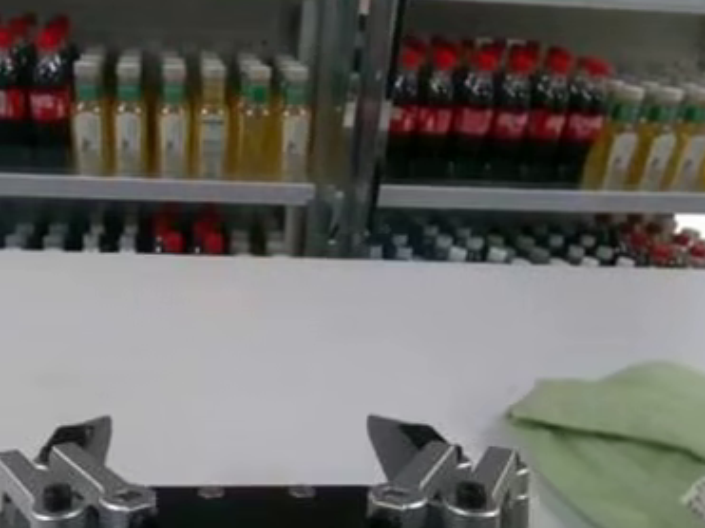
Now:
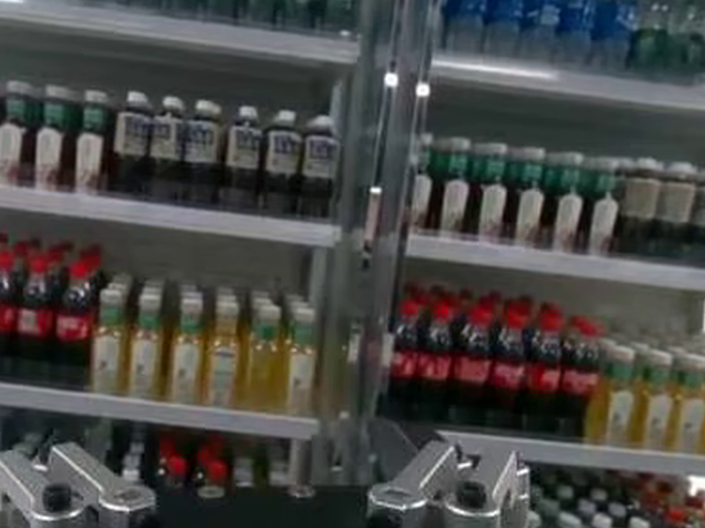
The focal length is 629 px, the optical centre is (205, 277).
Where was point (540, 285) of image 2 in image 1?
[552, 21]
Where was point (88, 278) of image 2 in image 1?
[57, 50]
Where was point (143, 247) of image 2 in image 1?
[114, 10]
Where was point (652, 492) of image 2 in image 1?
[640, 234]
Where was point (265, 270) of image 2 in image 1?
[251, 26]
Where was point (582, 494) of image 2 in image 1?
[572, 241]
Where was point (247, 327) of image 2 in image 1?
[236, 92]
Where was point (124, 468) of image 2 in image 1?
[120, 248]
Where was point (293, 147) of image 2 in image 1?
out of view
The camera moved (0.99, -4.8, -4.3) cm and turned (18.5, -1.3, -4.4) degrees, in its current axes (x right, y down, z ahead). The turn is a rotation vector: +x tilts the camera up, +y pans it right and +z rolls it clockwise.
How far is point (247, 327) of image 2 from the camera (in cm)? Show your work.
Same point in image 1: (236, 92)
Lens distortion: small
Corrected for the turn = (236, 92) rotated by (-18.5, 1.3, 4.4) degrees = (255, 303)
Parallax in y = 303 − 327 = -24 px
Pixels from centre = 303 − 277 = 26 px
Depth = (focal length × move down − pixels from centre × move ahead) / parallax = (629 × (-4.8) − 26 × (-4.3)) / (-24) = (-3019.2 − (-111.8)) / (-24) = -2907.4 / (-24) = 121.1 cm
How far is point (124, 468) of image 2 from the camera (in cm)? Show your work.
Same point in image 1: (120, 248)
Lens distortion: small
Corrected for the turn = (120, 248) rotated by (-18.5, 1.3, 4.4) degrees = (126, 449)
Parallax in y = 449 − 468 = -19 px
Pixels from centre = 449 − 277 = 172 px
Depth = (focal length × move down − pixels from centre × move ahead) / parallax = (629 × (-4.8) − 172 × (-4.3)) / (-19) = (-3019.2 − (-739.6)) / (-19) = -2279.6 / (-19) = 120.0 cm
